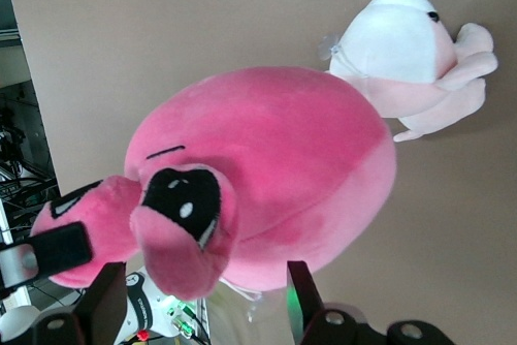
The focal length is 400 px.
<question>Quick check: fingertips to the pink toy @ (262,168), along the approach axis, how far? Reply in plain English.</question>
<answer>Something like 5.1 cm.</answer>
<question>What's the sideways correction so the jaws line up with the pink toy @ (262,168)? Reply in plain English.</question>
<answer>Around 2.8 cm to the right.</answer>
<question>how far up or down should you move the gripper, in its own frame, to line up on the pink toy @ (262,168)? Reply in plain English.</question>
<answer>3.5 cm up in the wrist view.</answer>
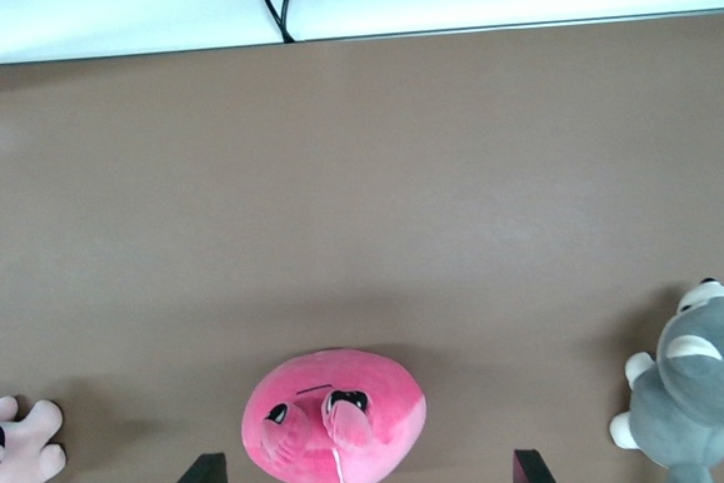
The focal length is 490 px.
<question>Quick check: fingertips to the pink toy @ (334,418), along the approach axis, how far? Reply in plain English.</question>
<answer>Something like 22.7 cm.</answer>
<question>What's the sideways correction so the jaws line up with the pink toy @ (334,418)? Reply in plain English.</question>
<answer>Around 4.4 cm to the left.</answer>
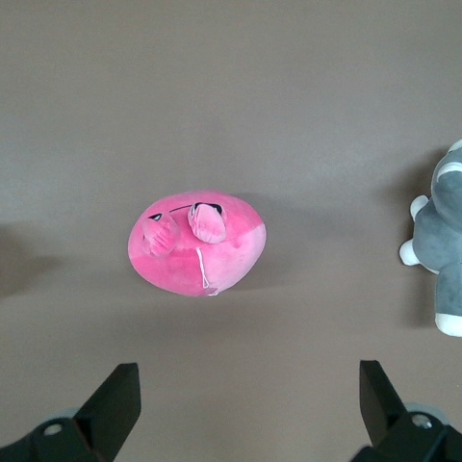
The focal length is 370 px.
<question>Quick check: fingertips to the pink toy @ (196,241), along the approach axis, how far? Reply in plain English.</question>
<answer>Something like 28.4 cm.</answer>
<question>What's the sideways correction so the jaws line up with the pink toy @ (196,241)? Reply in plain English.</question>
<answer>Around 7.9 cm to the left.</answer>
